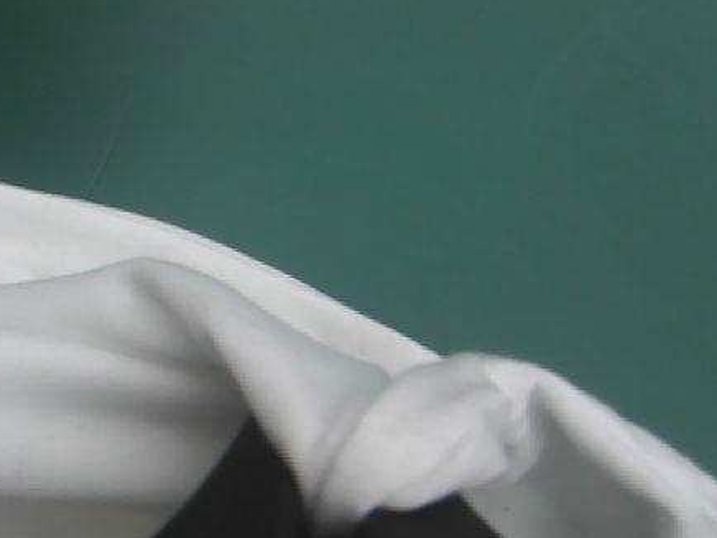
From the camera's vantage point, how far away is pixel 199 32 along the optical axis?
229mm

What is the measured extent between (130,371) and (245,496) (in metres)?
0.052

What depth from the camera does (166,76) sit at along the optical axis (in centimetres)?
22.6

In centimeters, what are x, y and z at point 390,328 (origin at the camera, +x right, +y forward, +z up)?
(0.9, 22.4, -1.6)

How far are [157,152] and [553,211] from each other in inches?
4.48

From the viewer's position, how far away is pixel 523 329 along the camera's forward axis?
230mm

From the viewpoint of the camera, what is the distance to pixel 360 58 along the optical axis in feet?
0.769

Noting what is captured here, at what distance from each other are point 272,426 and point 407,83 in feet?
0.510

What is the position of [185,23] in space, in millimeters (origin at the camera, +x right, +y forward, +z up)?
(-50, 229, 71)

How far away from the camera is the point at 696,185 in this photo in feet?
0.798

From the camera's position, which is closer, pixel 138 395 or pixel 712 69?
pixel 138 395

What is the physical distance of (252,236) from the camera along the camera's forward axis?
22.3 cm

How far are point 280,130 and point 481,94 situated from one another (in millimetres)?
60

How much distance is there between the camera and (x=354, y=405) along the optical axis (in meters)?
0.107

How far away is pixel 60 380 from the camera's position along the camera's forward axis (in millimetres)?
131

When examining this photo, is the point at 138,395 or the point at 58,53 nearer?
the point at 138,395

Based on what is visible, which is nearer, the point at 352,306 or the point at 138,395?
the point at 138,395

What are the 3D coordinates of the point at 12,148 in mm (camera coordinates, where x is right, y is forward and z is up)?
(-95, 217, 33)

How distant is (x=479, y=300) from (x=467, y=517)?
5.83 inches

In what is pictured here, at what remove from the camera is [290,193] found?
22.6 cm
